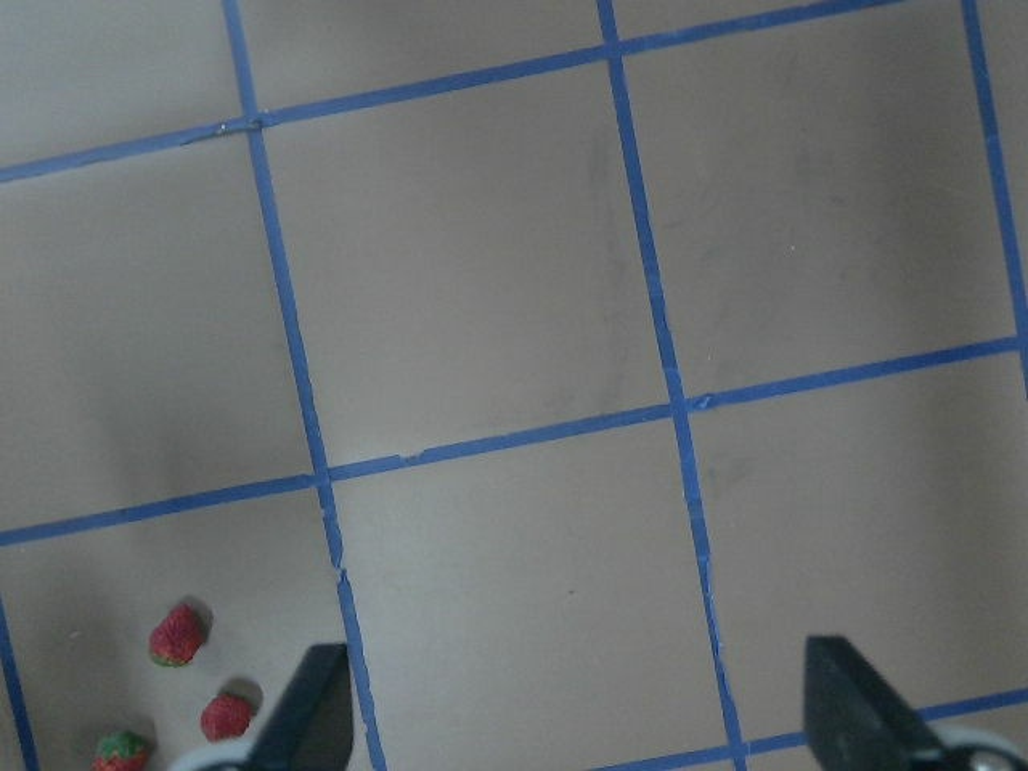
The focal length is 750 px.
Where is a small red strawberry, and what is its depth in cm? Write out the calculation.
Position in the image: (180, 635)
Edges: (161, 623), (193, 653)
Apparent span = √((193 − 161)² + (653 − 623)²) = 44 px
True span ≈ 2.8 cm
Depth = focal length × true span / apparent span = 750 × 2.8 / 44 = 47.7 cm
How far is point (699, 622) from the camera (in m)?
0.506
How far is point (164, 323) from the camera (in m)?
0.494
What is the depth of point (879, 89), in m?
0.488
